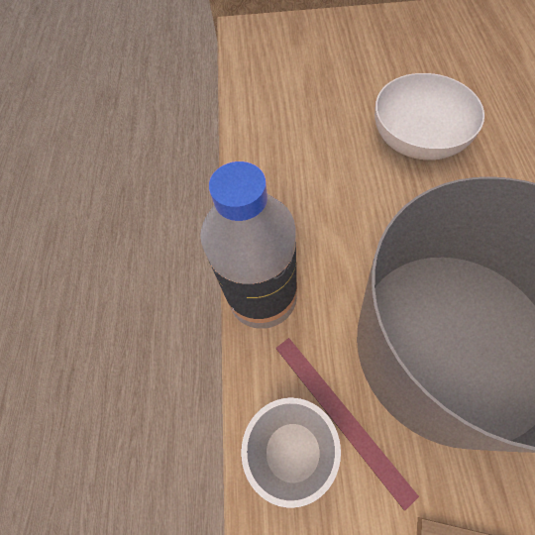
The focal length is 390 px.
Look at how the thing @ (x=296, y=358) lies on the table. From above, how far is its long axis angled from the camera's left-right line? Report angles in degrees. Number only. 53
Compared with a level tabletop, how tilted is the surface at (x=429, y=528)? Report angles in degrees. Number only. 0
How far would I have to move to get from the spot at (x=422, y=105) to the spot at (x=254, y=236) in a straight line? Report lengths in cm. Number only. 31
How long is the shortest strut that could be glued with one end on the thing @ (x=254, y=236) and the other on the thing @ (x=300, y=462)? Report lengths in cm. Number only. 7
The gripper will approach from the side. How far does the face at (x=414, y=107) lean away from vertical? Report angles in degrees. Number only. 56
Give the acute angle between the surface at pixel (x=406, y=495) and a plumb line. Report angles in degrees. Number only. 90
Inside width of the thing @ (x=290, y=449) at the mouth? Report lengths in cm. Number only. 5
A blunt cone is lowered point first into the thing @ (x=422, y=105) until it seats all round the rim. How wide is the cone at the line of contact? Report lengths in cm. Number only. 10
